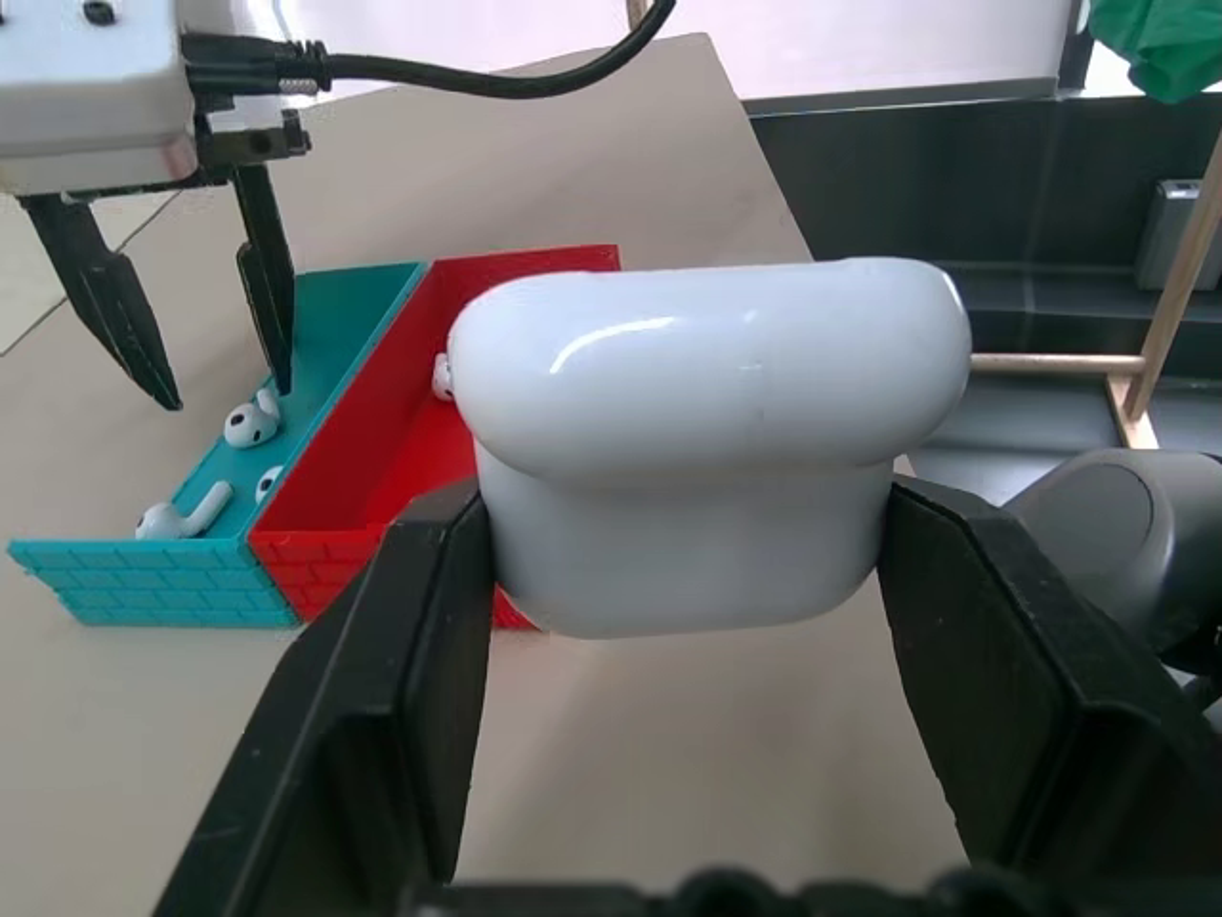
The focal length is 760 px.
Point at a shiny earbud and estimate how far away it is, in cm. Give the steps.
Location: (252, 425)
Edge pixels: (227, 442), (278, 405)
Apparent span = sqrt((278 - 227)^2 + (442 - 405)^2) = 63 px
Physical span ≈ 2.1 cm
Depth = focal length * physical span / apparent span = 760 * 2.1 / 63 = 25.3 cm
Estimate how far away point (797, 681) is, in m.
0.16
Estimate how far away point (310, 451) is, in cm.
20.2
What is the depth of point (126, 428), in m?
0.29
